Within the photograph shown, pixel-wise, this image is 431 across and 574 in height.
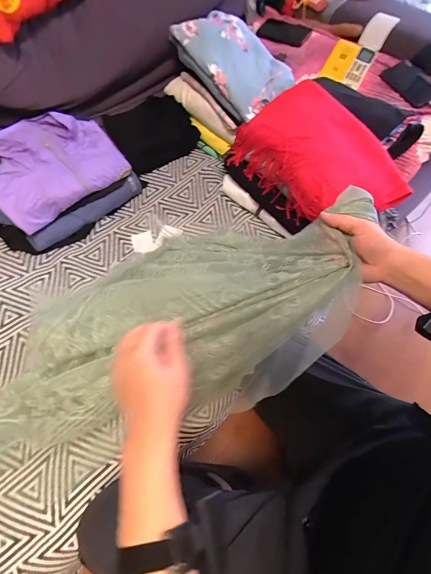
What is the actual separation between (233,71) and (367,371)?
3.326 feet

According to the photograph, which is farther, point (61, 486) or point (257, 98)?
point (257, 98)

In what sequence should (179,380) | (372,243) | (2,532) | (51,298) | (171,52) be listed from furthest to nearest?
(171,52)
(51,298)
(2,532)
(372,243)
(179,380)

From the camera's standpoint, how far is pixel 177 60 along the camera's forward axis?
84.2cm

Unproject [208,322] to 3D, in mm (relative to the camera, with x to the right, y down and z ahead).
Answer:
(-11, 55, 503)

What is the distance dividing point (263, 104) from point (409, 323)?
0.836 m

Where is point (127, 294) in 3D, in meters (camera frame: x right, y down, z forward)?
(-0.155, 0.013, 0.569)

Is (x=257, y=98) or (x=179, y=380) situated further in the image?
(x=257, y=98)

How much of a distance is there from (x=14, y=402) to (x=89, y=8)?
2.795 ft

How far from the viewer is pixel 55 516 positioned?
1.725ft

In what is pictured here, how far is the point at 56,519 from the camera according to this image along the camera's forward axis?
1.721 ft

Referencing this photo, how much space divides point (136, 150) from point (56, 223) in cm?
35.7

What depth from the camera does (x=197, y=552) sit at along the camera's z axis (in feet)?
1.001

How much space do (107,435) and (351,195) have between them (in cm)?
57.1

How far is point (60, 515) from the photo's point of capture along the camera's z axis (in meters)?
0.527

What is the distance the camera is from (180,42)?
771mm

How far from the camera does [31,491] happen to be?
0.533 meters

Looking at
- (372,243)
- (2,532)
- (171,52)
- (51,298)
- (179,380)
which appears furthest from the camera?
(171,52)

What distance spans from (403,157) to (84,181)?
82.6 cm

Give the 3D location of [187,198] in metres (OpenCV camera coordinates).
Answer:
(-0.075, -0.237, 0.865)

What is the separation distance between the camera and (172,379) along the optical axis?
361 mm

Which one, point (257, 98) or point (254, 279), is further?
point (257, 98)

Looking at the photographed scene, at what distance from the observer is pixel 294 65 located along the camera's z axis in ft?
3.028
